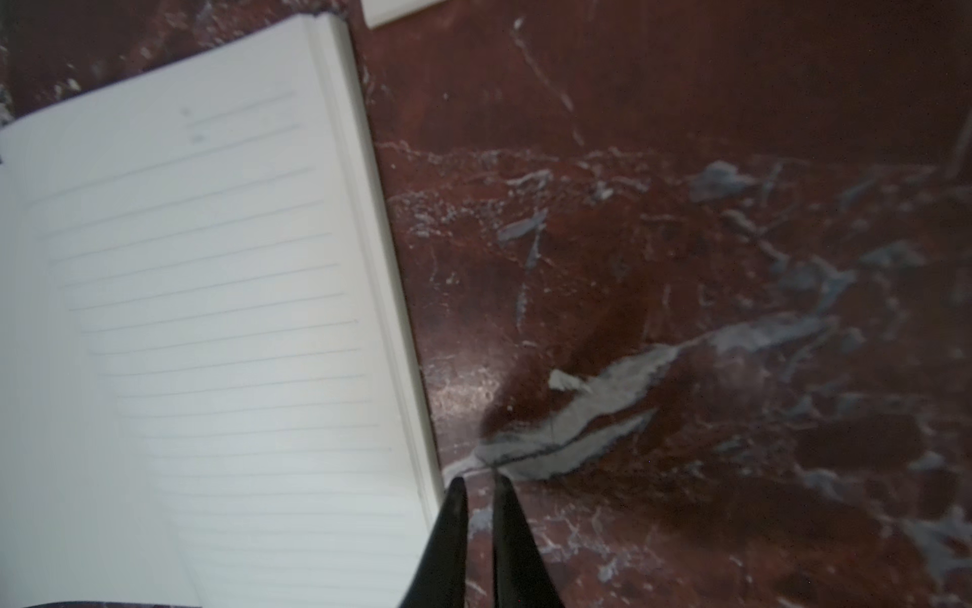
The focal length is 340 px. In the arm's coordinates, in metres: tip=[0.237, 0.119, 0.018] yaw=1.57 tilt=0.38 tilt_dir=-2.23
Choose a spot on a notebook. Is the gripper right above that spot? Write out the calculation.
Notebook: pixel (220, 469)
Going straight down, the gripper lands at: (490, 467)
Offset right in the image ≈ -0.111 m
Offset up in the image ≈ -0.023 m
Image right, in the arm's axes = (cos(yaw), sin(yaw)) = (cos(1.57), sin(1.57)) = (0.001, 1.000)
Image up, in the arm's axes = (-sin(yaw), cos(yaw)) = (-1.000, 0.001)
Move = offset right * image right + offset up * image up = -0.111 * (0.001, 1.000) + (-0.023) * (-1.000, 0.001) = (0.023, -0.111) m
Goal = tip + move = (0.237, 0.119) + (0.023, -0.111) = (0.260, 0.008) m
Distance to move = sqrt(0.023^2 + (-0.111)^2) = 0.113 m
Lined up (within 0.02 m)? 0.113 >= 0.02, so no
